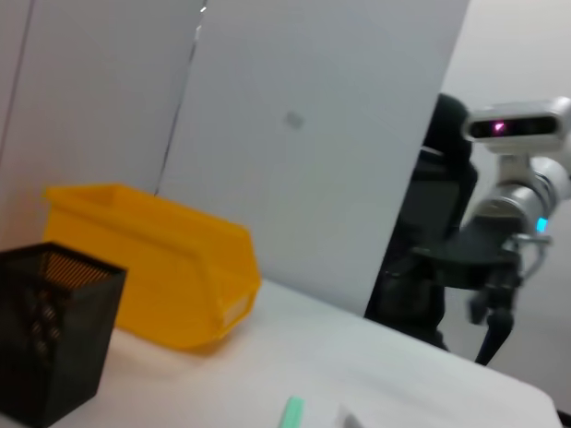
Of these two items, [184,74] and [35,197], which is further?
[184,74]

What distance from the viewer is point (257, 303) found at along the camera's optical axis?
78.8 cm

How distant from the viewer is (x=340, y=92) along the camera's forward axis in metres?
0.882

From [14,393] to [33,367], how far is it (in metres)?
0.027

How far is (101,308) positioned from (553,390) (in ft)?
8.795

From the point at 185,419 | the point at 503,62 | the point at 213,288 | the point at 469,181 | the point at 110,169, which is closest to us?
the point at 185,419

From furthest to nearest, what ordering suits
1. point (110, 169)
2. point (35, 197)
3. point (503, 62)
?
point (503, 62) → point (110, 169) → point (35, 197)

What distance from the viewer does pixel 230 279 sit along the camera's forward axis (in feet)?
2.173

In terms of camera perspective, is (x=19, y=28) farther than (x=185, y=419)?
Yes

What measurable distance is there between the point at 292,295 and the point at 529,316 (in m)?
2.050

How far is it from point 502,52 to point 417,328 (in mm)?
1259

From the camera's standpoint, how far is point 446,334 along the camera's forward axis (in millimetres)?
2681

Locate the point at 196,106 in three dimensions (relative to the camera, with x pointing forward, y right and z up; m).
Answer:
(0.932, -0.149, 0.179)

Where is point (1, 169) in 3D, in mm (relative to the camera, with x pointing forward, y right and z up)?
(572, -289, 46)

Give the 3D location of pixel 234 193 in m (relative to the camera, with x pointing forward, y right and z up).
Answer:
(0.932, -0.085, 0.035)

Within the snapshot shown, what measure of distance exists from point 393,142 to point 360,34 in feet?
0.567

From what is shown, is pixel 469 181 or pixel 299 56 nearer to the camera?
pixel 299 56

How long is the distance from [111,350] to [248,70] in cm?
53.1

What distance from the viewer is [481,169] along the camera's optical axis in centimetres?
254.6

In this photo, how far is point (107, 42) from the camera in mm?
683

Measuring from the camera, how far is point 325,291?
0.919 metres

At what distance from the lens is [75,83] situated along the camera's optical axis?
2.116 ft

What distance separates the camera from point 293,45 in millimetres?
890
